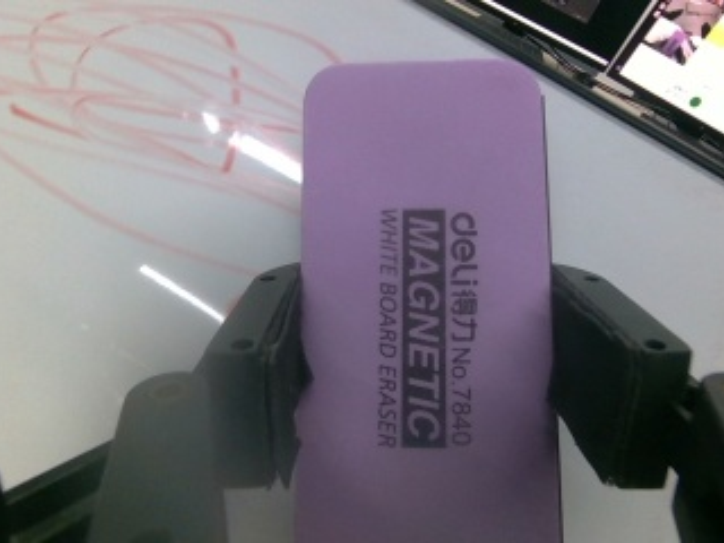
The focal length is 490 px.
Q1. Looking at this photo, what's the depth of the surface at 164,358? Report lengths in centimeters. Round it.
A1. 13

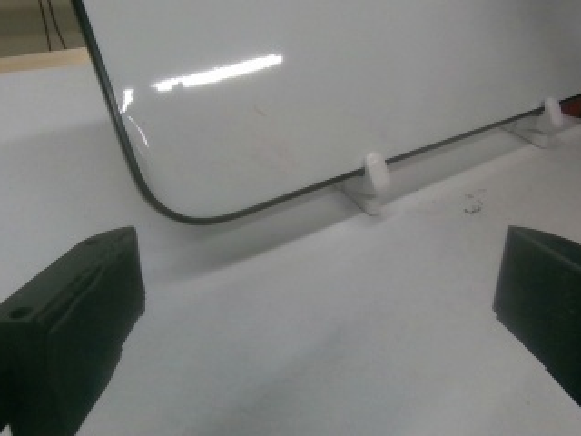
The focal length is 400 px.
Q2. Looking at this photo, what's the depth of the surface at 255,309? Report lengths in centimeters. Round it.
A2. 18

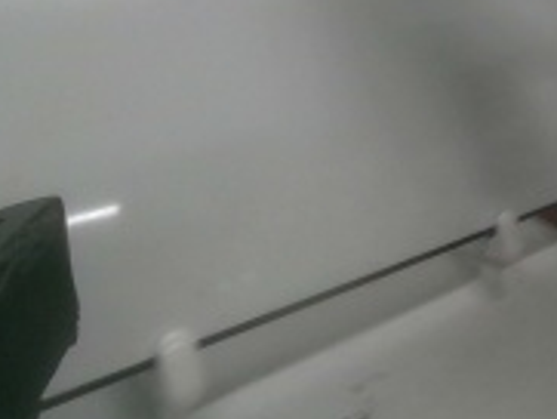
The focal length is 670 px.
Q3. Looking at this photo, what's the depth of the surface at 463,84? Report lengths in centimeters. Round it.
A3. 28

